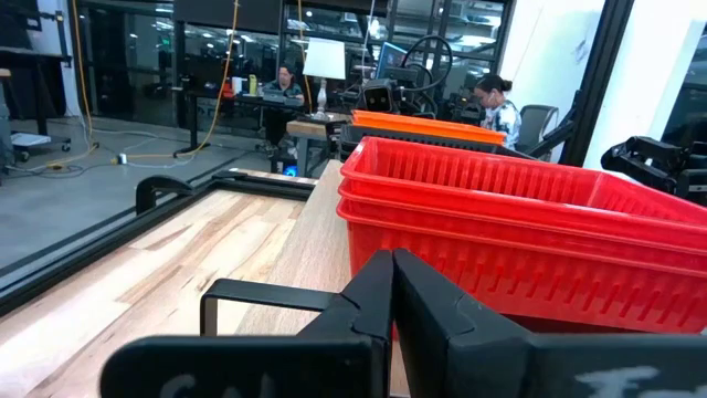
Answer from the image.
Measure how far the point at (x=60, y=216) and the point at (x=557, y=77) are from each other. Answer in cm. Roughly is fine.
498 centimeters
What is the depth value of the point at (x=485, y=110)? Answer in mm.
2552 millimeters
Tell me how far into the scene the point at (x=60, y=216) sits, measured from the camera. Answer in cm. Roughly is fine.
239 centimeters
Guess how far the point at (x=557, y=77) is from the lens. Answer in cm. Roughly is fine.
419 centimeters
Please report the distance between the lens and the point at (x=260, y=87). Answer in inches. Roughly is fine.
167 inches
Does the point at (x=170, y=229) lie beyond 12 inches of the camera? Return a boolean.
True
